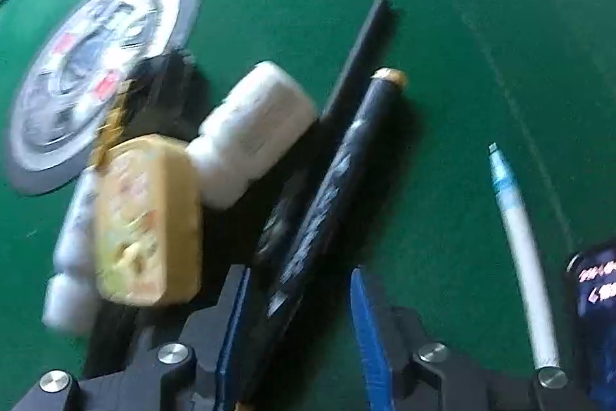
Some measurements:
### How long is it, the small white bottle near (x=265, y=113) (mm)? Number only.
53

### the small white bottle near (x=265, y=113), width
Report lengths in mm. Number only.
32

